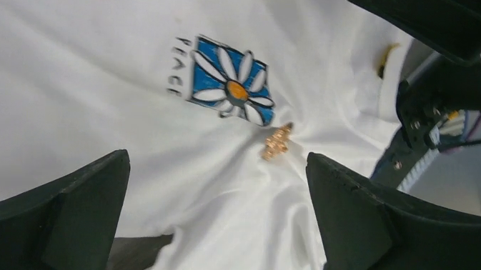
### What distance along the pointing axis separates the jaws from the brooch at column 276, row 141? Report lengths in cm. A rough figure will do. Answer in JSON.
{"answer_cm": 8}

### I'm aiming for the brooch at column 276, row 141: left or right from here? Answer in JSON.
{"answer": "right"}

